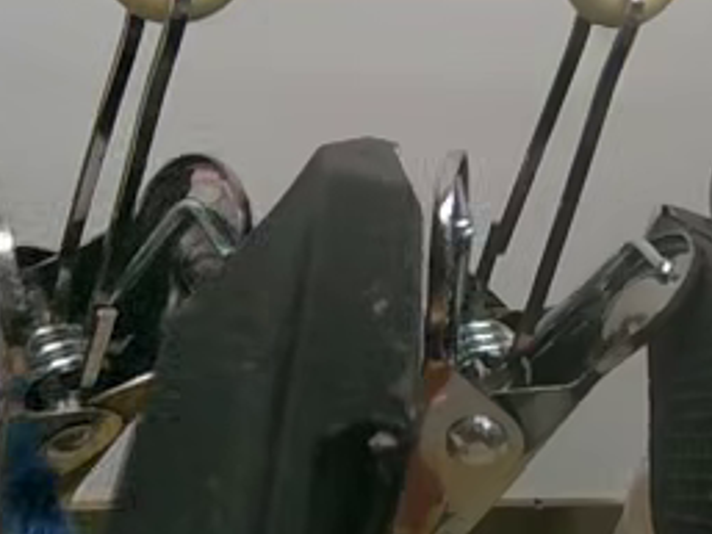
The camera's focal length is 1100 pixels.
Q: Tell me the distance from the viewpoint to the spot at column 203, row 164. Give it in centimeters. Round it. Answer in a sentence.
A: In camera coordinates, the spot at column 203, row 164 has a depth of 13 cm.
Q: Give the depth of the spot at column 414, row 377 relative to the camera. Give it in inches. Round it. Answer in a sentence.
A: The spot at column 414, row 377 appears at a camera distance of 3 in.
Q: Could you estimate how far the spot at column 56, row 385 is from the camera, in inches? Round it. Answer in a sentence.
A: From the lens, the spot at column 56, row 385 is about 5 in away.
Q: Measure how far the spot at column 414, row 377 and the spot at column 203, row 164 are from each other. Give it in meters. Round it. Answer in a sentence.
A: Between the spot at column 414, row 377 and the spot at column 203, row 164, the distance is 0.07 m.
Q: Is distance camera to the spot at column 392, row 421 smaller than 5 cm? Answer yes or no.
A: no
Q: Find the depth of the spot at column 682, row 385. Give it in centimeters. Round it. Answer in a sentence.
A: Along the camera's viewing axis, the spot at column 682, row 385 is 9 cm out.
